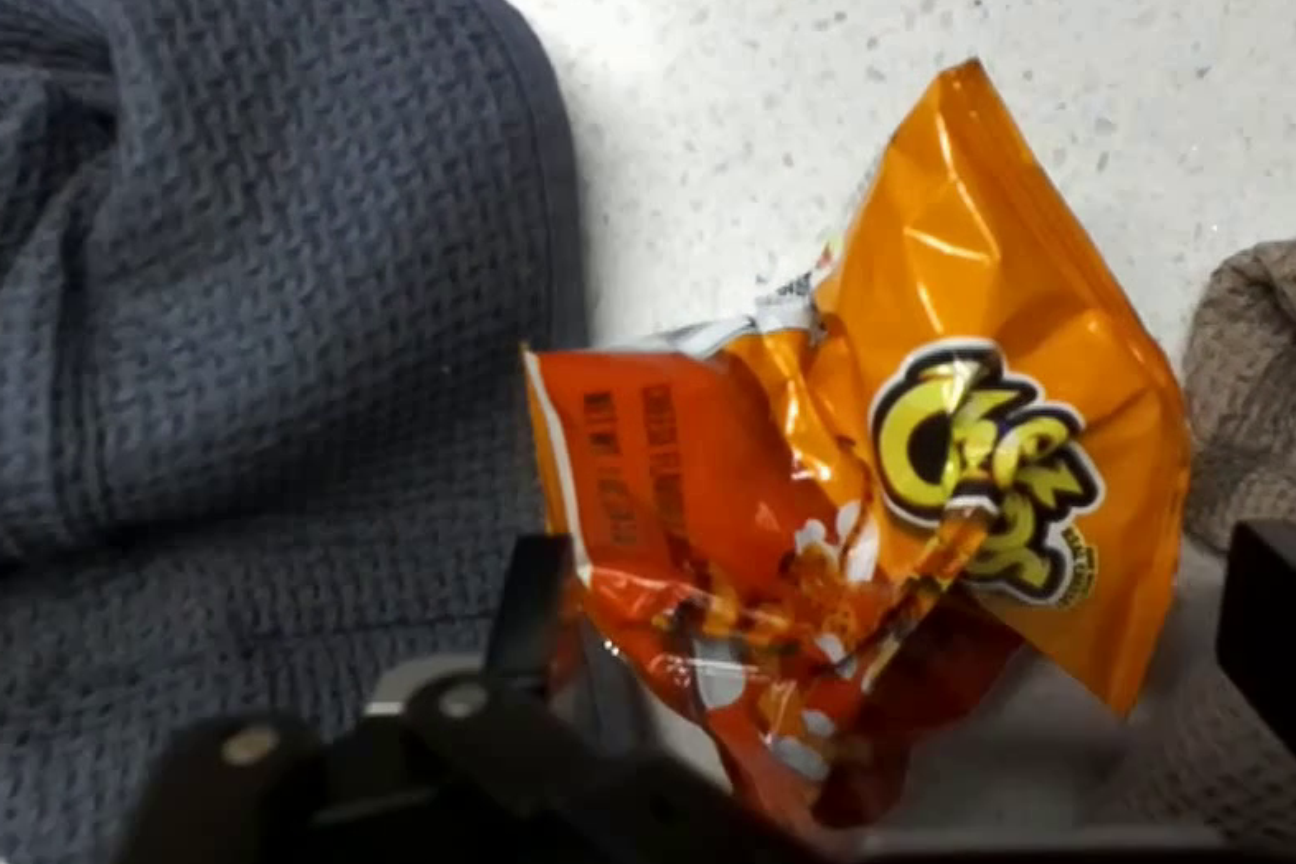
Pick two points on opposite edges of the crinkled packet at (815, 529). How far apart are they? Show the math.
True size ≈ 10.2 cm
Edges: (621, 653), (1139, 325)
Apparent size = √((1139 - 621)² + (653 - 325)²) = 613 px
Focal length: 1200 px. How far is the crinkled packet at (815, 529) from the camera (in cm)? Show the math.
Depth = focal length · true size / apparent size = 1200 · 10.2 / 613 = 20.0 cm
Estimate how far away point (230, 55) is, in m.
0.194
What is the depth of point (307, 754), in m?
0.105
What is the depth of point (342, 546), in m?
0.222
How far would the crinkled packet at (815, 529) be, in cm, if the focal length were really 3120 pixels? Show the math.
Depth = focal length · true size / apparent size = 3120 · 10.2 / 613 = 51.9 cm
